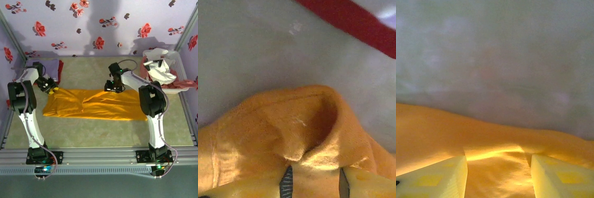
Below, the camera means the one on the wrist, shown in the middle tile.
Question: From the wrist camera view, is the red shirt at (355, 18) on the gripper's left side?
A. No B. Yes
Answer: A. No

Question: Before approaching the orange cloth at (276, 125), how far must I move horizontally and vertically to be lined up?
A. 2 centimeters left, 2 centimeters up B. 2 centimeters left, 2 centimeters down
Answer: A. 2 centimeters left, 2 centimeters up

Question: Which way in the onboard image, up or down, gets the tool pointing at the red shirt at (355, 18)?
A. up B. down
Answer: A. up

